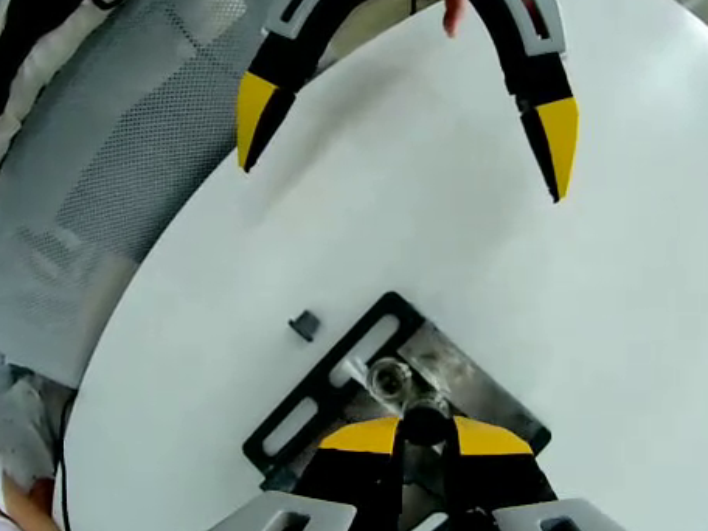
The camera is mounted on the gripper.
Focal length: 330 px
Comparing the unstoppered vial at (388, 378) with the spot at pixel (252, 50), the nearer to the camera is the unstoppered vial at (388, 378).
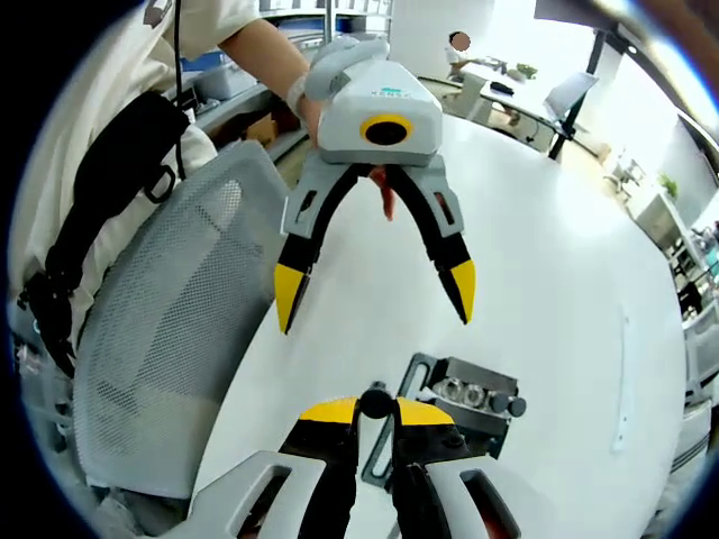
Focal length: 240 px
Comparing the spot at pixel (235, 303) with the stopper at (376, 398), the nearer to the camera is the stopper at (376, 398).
